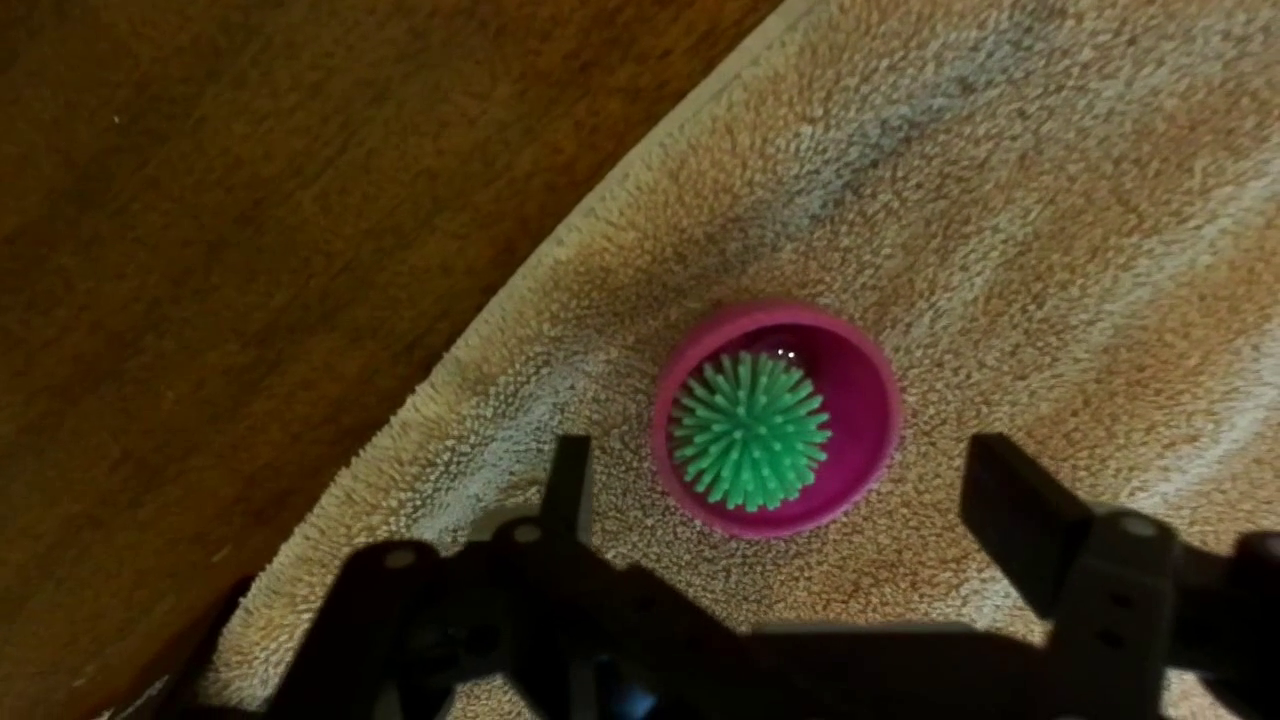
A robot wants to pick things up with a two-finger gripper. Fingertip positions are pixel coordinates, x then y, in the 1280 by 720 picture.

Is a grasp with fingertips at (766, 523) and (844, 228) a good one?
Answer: Yes

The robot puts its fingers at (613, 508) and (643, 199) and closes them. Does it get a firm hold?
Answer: No

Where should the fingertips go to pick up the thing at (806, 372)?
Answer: [[617, 449], [903, 318]]

